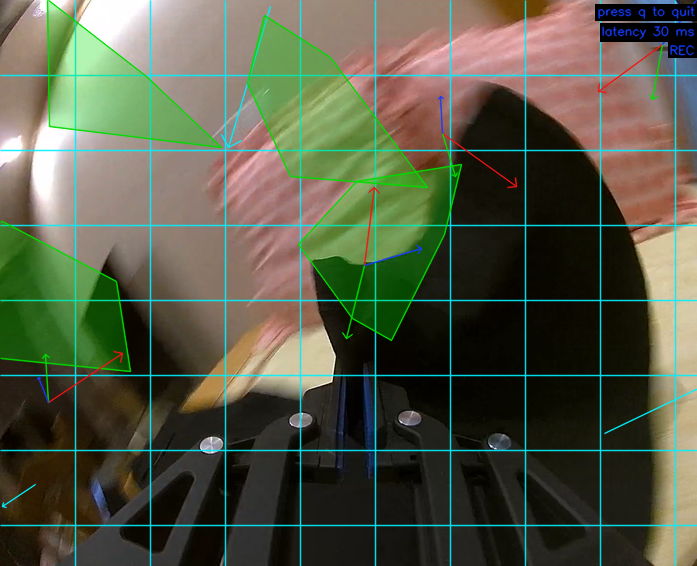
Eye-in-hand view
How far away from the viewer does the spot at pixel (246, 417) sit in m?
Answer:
0.401 metres.
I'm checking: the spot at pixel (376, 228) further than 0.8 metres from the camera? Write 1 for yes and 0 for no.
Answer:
0
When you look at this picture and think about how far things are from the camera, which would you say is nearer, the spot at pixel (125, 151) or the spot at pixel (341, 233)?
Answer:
The spot at pixel (341, 233) is nearer the lens.
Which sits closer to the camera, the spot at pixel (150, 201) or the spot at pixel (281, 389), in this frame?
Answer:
It's the spot at pixel (281, 389).
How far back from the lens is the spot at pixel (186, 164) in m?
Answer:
Close to 0.688 metres.
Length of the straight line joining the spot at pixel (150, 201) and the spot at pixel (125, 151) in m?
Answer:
Best guess: 0.248 metres.
